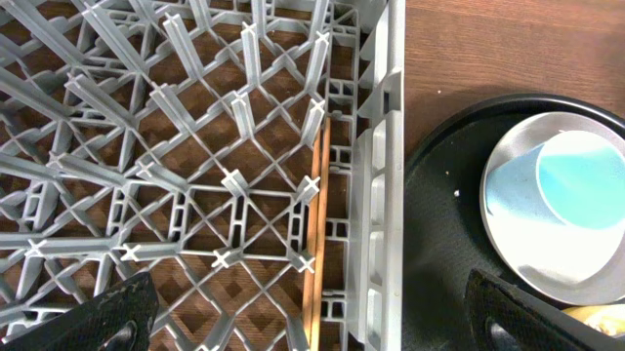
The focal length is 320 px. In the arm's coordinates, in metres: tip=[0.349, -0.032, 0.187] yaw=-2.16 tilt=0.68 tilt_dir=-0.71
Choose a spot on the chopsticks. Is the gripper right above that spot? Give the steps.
Chopsticks: at (314, 245)
Going straight down, the gripper lands at: (289, 262)
Gap right in the picture ≈ 0.021 m
Gap up in the picture ≈ 0.014 m
Picture right, in the arm's axes = (cos(yaw), sin(yaw)) = (cos(-2.16), sin(-2.16)) = (-0.556, -0.831)
Picture up, in the arm's axes = (-sin(yaw), cos(yaw)) = (0.831, -0.556)
Move = gap right × picture right + gap up × picture up = 0.021 × (-0.556, -0.831) + 0.014 × (0.831, -0.556) = (0.000, -0.025) m
Target = tip + move = (0.349, -0.032) + (0.000, -0.025) = (0.349, -0.057) m
Distance to move = √(0.000² + (-0.025)²) = 0.025 m
Lined up (within 0.02 m)? 0.025 ≥ 0.02, so no
